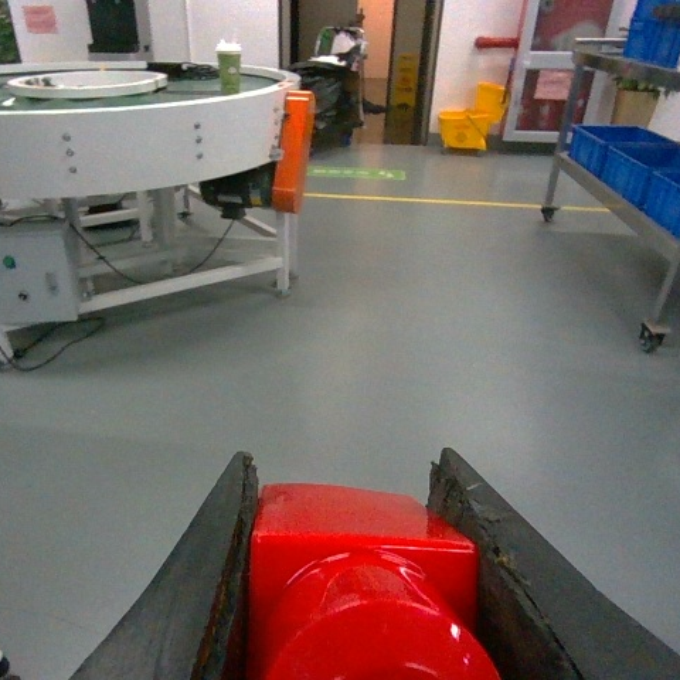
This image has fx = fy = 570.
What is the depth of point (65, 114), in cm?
155.5
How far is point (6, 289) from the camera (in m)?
1.828
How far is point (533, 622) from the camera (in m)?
0.064
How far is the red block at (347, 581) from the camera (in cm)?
7.8
